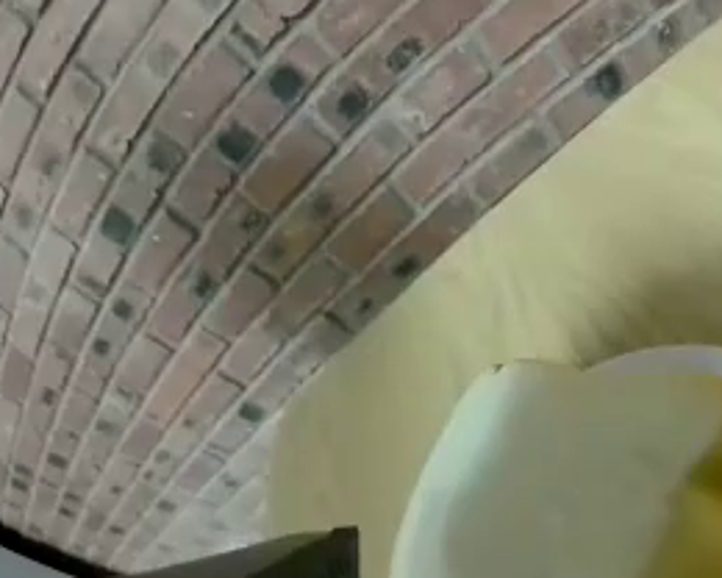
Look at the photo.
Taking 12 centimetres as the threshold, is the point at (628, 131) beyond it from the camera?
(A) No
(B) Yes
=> (B) Yes
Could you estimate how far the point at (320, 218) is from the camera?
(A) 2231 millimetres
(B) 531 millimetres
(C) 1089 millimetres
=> (B) 531 millimetres
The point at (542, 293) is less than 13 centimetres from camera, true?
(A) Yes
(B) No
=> (B) No
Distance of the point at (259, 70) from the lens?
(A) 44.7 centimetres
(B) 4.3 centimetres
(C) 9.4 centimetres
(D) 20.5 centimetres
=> (A) 44.7 centimetres
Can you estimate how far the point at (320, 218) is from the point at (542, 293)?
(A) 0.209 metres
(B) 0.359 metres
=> (B) 0.359 metres
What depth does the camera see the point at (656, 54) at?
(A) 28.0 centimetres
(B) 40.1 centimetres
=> (B) 40.1 centimetres
